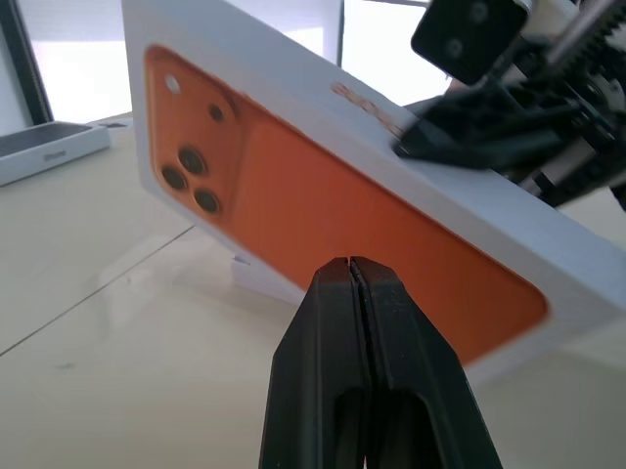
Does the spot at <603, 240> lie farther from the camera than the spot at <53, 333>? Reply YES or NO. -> NO
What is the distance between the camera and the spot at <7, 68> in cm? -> Looking through the camera, the spot at <7, 68> is about 72.4 centimetres away.
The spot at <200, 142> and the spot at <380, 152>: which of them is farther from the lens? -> Looking at the spot at <200, 142> and the spot at <380, 152>, the one further back is the spot at <200, 142>.
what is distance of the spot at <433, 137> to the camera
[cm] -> Measured from the camera, the spot at <433, 137> is 12.4 centimetres away.
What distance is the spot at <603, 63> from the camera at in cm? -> The distance from the camera to the spot at <603, 63> comes out to 14.3 centimetres.
